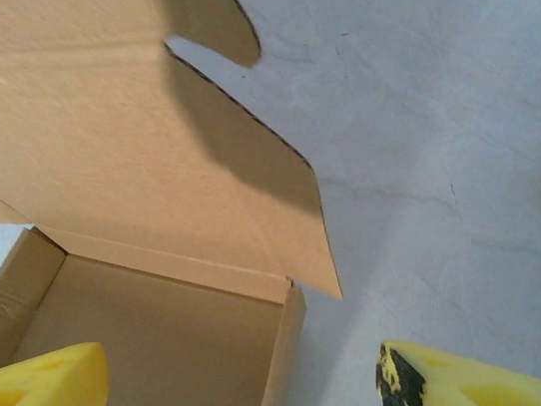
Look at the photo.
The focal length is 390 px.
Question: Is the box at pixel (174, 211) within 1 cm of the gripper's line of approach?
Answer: no

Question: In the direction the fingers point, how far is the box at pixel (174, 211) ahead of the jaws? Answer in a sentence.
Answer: The along-axis distance from the fingertips to the box at pixel (174, 211) works out to 0.085 m.

